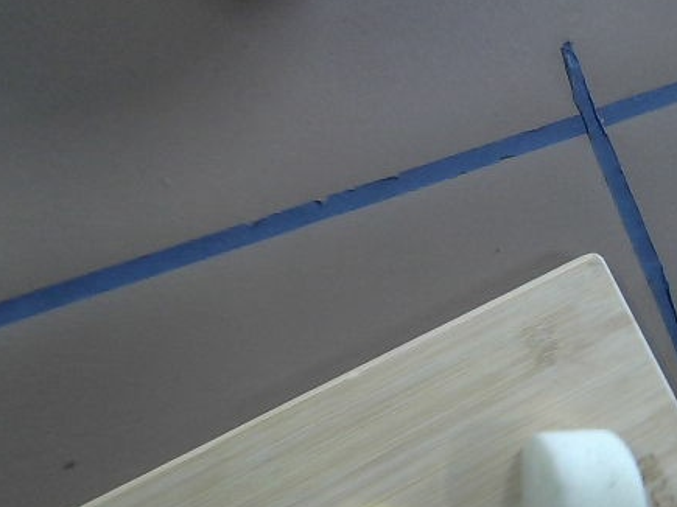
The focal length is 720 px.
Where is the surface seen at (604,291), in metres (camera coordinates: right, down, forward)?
(0.115, 0.016, 0.310)

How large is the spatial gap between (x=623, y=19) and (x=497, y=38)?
66 millimetres

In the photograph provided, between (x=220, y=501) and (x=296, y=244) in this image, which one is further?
(x=296, y=244)

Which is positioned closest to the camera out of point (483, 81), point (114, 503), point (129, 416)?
point (114, 503)

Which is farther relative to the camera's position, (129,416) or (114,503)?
(129,416)

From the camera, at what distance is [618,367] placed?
0.998 ft

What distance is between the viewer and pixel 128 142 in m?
0.315

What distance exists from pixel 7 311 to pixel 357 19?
0.198m

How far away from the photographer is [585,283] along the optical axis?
31.0cm

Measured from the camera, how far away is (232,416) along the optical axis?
296 millimetres

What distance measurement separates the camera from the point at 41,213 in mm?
304

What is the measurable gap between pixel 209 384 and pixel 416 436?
0.087 metres

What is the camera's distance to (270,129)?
1.061 feet

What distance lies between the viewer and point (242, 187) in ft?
1.039

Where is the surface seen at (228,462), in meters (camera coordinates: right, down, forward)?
(-0.043, 0.081, 0.279)

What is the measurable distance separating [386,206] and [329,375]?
7.9 cm

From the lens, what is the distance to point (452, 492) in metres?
0.286

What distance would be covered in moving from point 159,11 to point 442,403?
0.690ft

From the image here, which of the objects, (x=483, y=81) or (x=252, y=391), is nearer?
(x=252, y=391)

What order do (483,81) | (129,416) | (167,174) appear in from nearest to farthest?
(129,416)
(167,174)
(483,81)

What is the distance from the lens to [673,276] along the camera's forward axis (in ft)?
1.089

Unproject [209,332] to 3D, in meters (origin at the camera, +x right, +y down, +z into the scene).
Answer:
(-0.054, 0.033, 0.302)

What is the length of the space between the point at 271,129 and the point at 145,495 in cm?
16.1
